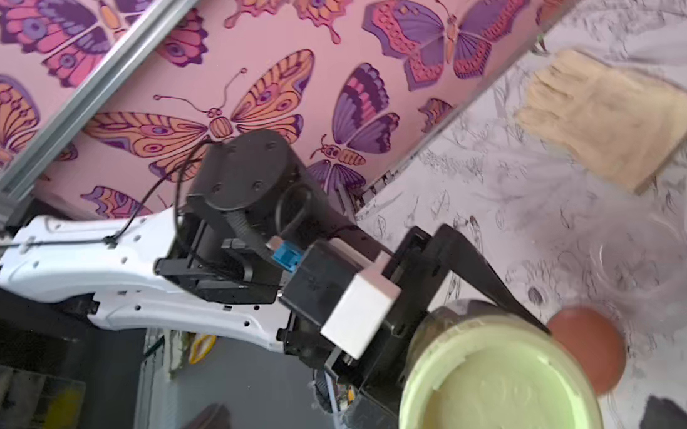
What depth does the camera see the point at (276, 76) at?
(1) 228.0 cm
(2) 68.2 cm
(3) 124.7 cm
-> (2) 68.2 cm
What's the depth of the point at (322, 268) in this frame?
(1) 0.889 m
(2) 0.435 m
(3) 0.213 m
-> (3) 0.213 m
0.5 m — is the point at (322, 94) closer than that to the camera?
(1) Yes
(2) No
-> (2) No
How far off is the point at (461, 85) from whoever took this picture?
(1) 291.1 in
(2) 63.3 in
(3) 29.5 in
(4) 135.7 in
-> (3) 29.5 in
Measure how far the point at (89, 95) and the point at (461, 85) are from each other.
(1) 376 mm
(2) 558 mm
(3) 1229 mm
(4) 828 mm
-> (2) 558 mm
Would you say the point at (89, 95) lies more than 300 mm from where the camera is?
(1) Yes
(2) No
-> (1) Yes
